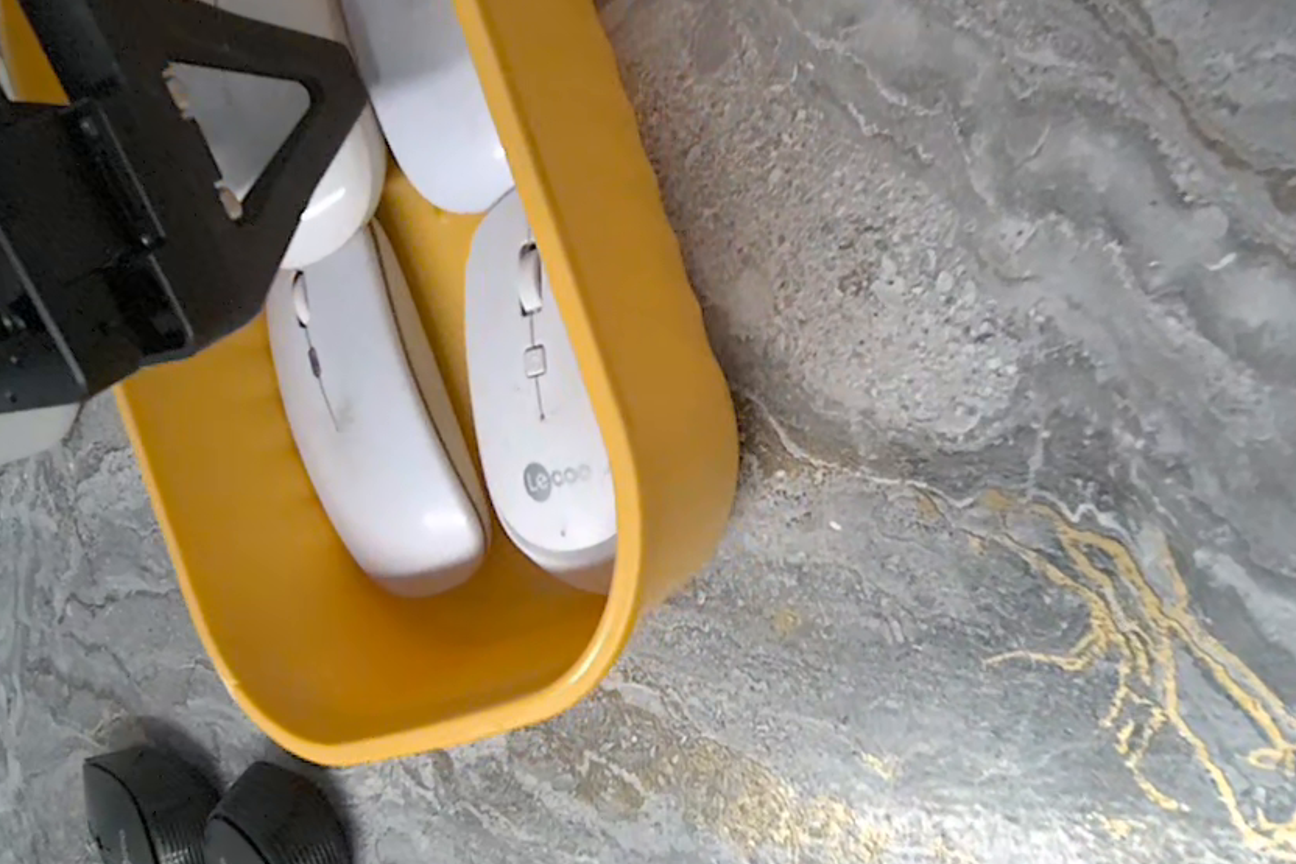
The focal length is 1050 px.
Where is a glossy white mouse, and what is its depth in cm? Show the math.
Location: (547, 466)
Endpoints: (475, 232), (582, 587)
Span in the image = √((582 − 475)² + (587 − 232)²) = 371 px
Real span ≈ 8.7 cm
Depth = focal length × real span ÷ span in the image = 1050 × 8.7 ÷ 371 = 24.6 cm
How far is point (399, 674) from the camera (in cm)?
28.6
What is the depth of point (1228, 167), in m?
0.194
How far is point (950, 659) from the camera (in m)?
0.238
